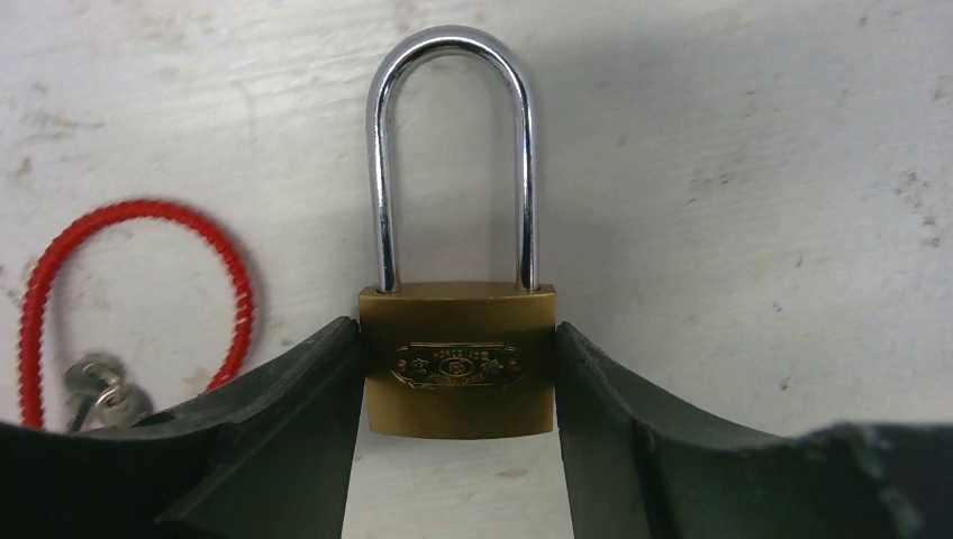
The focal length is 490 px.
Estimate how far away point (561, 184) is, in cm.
14.3
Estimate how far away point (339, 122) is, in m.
0.134
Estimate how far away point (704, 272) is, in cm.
15.4
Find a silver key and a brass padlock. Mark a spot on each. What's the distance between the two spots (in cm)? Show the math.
Silver key: pixel (124, 403), depth ≈ 15.9 cm
Brass padlock: pixel (457, 336), depth ≈ 13.6 cm
Gap across the image ≈ 11.4 cm
Depth gap = 15.9 - 13.6 = 2.3 cm
Distance = √(gap across the image² + depth gap²) = √(11.4² + 2.3²) = 11.6 cm
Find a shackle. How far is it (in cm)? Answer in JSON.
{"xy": [438, 42], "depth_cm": 12.7}
